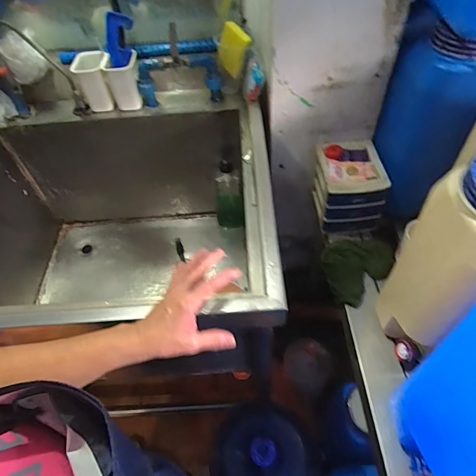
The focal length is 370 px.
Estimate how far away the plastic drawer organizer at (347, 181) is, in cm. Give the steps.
Endpoints: (352, 141), (352, 232)
Real size ≈ 22.3 cm
Apparent size = 232 - 141 = 91 px
Distance from the camera = focal length × real size / apparent size = 370 × 22.3 / 91 = 90.7 cm
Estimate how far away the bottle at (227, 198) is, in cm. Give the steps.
Endpoints: (227, 160), (230, 228)
Real size ≈ 20.2 cm
Apparent size = √((230 - 227)² + (228 - 160)²) = 68 px
Distance from the camera = focal length × real size / apparent size = 370 × 20.2 / 68 = 109.9 cm
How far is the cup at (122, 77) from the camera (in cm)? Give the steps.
Endpoints: (132, 50), (139, 109)
Real size ≈ 14.4 cm
Apparent size = √((139 - 132)² + (109 - 50)²) = 59 px
Distance from the camera = focal length × real size / apparent size = 370 × 14.4 / 59 = 90.3 cm
